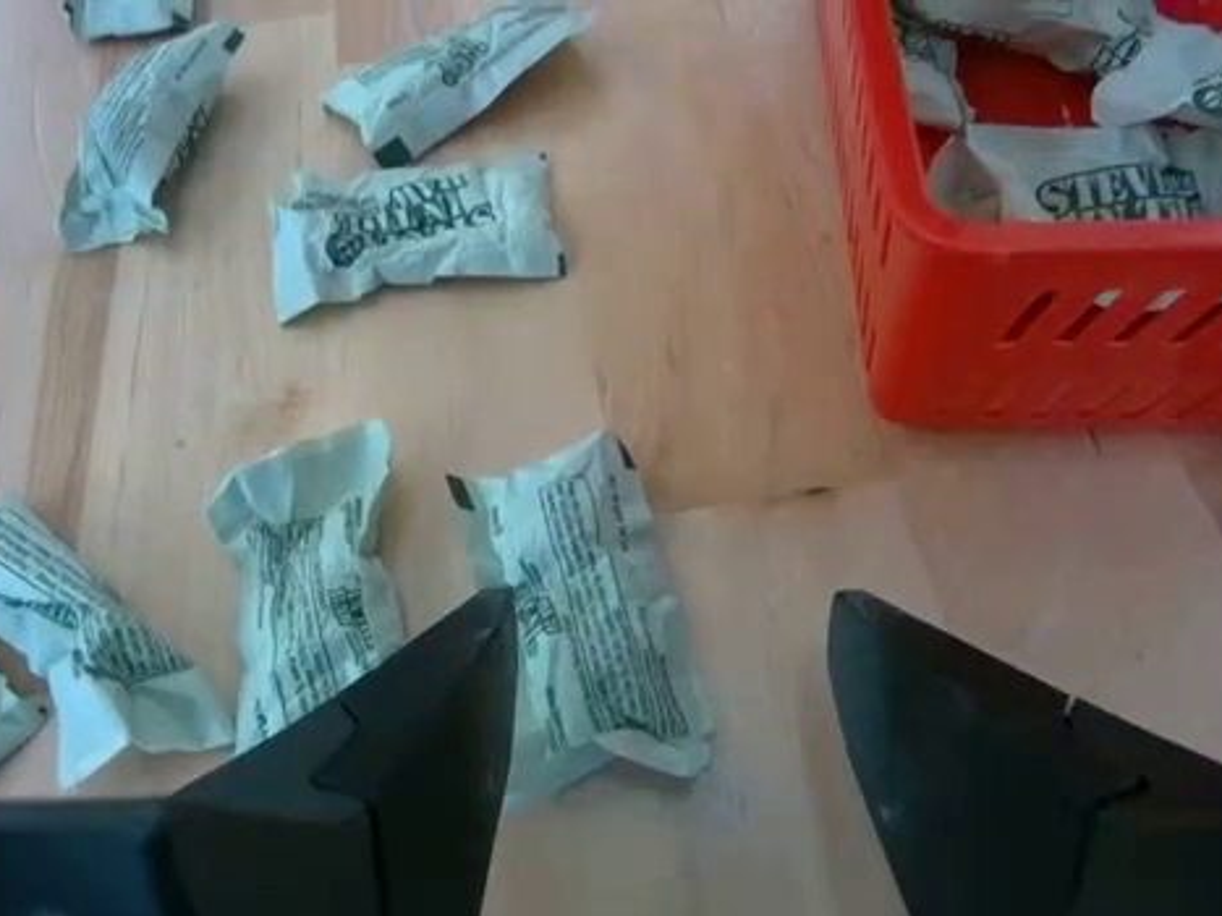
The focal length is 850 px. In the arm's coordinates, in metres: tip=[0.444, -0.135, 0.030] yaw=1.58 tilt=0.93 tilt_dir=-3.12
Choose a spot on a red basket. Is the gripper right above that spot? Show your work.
Red basket: at (1024, 336)
Going straight down, the gripper lands at: (672, 657)
Gap right in the image ≈ 0.043 m
Gap up in the image ≈ 0.029 m
Image right, in the arm's axes = (cos(yaw), sin(yaw)) = (cos(1.58), sin(1.58)) = (-0.009, 1.000)
Image up, in the arm's axes = (-sin(yaw), cos(yaw)) = (-1.000, -0.009)
Move = gap right × image right + gap up × image up = 0.043 × (-0.009, 1.000) + 0.029 × (-1.000, -0.009) = (-0.029, 0.043) m
Goal = tip + move = (0.444, -0.135) + (-0.029, 0.043) = (0.415, -0.092) m
Length of the move = √((-0.029)² + 0.043²) = 0.052 m
Lined up (within 0.02 m)? 0.052 ≥ 0.02, so no
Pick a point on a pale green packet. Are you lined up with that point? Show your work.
Pale green packet: at (153, 108)
Going straight down, the gripper lands at: (672, 657)
Gap right in the image ≈ -0.098 m
Gap up in the image ≈ 0.108 m
Image right, in the arm's axes = (cos(yaw), sin(yaw)) = (cos(1.58), sin(1.58)) = (-0.009, 1.000)
Image up, in the arm's axes = (-sin(yaw), cos(yaw)) = (-1.000, -0.009)
Move = gap right × image right + gap up × image up = -0.098 × (-0.009, 1.000) + 0.108 × (-1.000, -0.009) = (-0.107, -0.099) m
Goal = tip + move = (0.444, -0.135) + (-0.107, -0.099) = (0.337, -0.234) m
Length of the move = √((-0.107)² + (-0.099)²) = 0.146 m
Lined up (within 0.02 m)? 0.146 ≥ 0.02, so no
